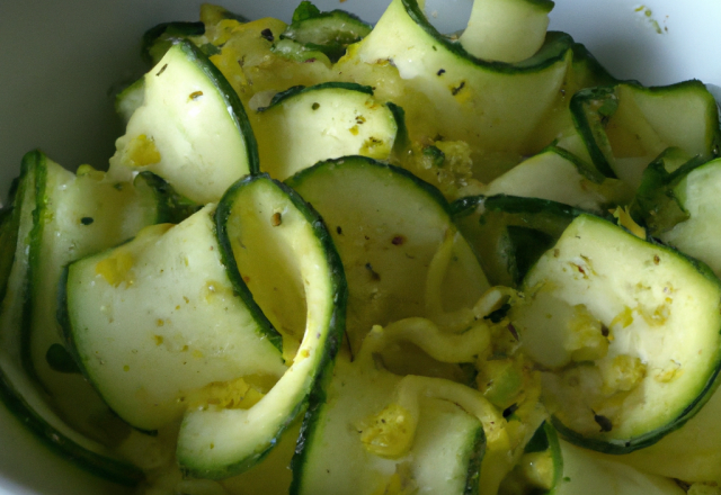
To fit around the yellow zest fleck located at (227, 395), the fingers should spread 0.6 cm.
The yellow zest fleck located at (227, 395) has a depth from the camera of 20.9 cm.
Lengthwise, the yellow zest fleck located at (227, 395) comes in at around 1.7 cm.
